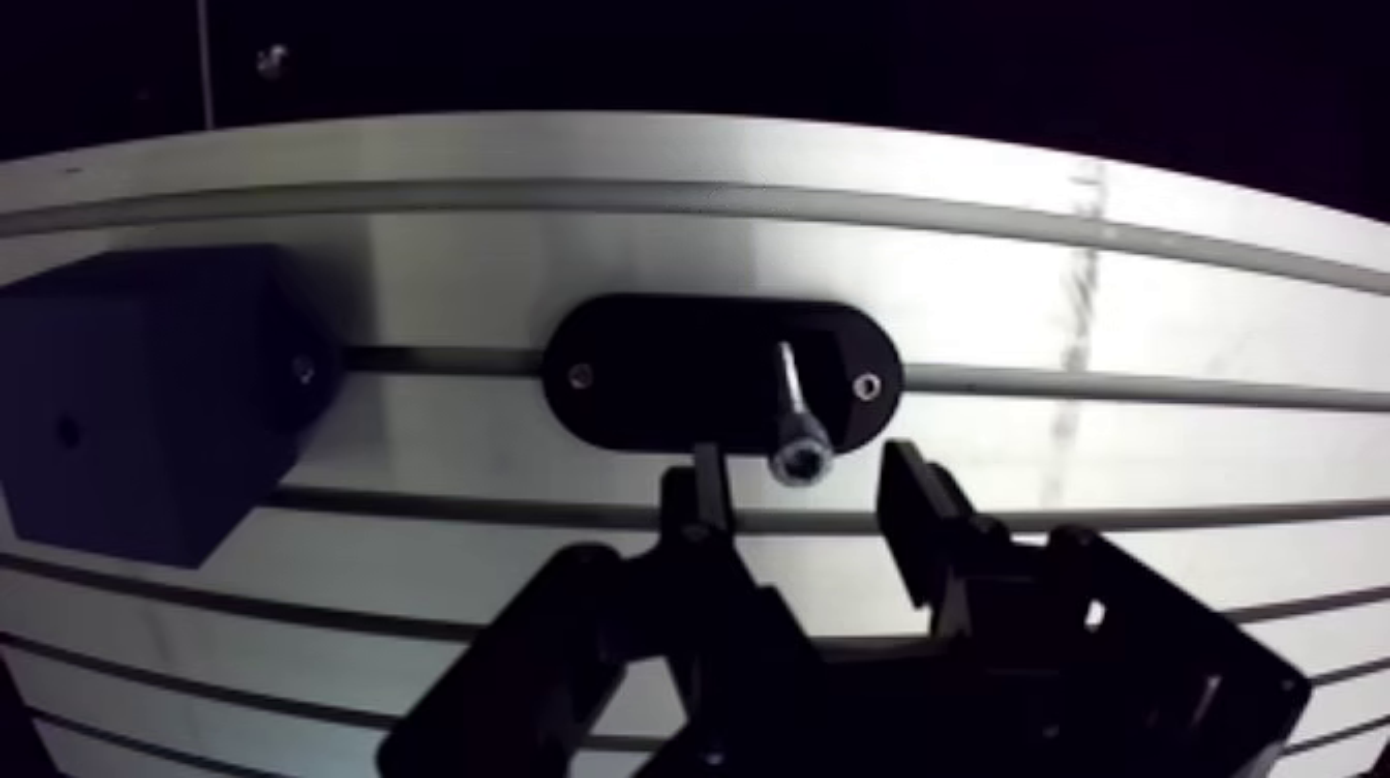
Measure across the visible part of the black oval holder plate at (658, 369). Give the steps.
Actual size ~ 10.4 cm
Opposite edges: (542, 371), (902, 378)
Size in the image = sqrt((902 - 542)**2 + (378 - 371)**2) = 360 px
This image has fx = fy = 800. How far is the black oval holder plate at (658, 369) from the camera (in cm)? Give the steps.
Depth = focal length * actual size / size in the image = 800 * 10.4 / 360 = 23.1 cm
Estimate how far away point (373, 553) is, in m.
0.26
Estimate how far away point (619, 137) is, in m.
0.21
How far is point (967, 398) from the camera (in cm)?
23.6
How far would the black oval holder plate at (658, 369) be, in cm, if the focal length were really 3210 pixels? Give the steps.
Depth = focal length * actual size / size in the image = 3210 * 10.4 / 360 = 92.7 cm
